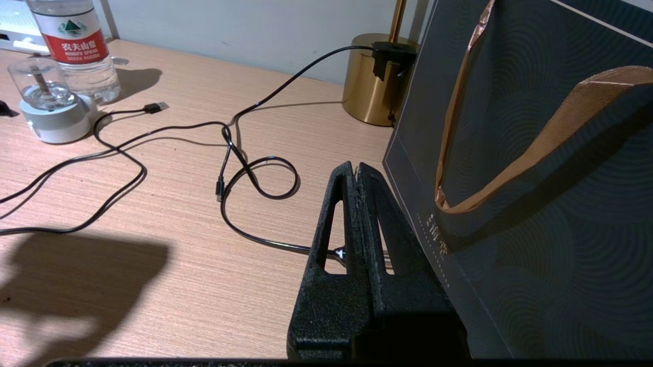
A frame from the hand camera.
I'd like the distance from the camera to the point at (585,44).
approximately 16.9 cm
Work out whether the point at (583,334) or the point at (156,247) is the more distant one.
the point at (156,247)
is the camera less than 20 cm away from the point at (466,158)
Yes or no?
no
How far does the point at (45,86) lie from the point of view of this shot?
approximately 37.0 cm
So which is further, the point at (205,304) or the point at (406,113)?
the point at (406,113)
How far off is the point at (156,247) from the point at (583,334)?
approximately 32.7 cm
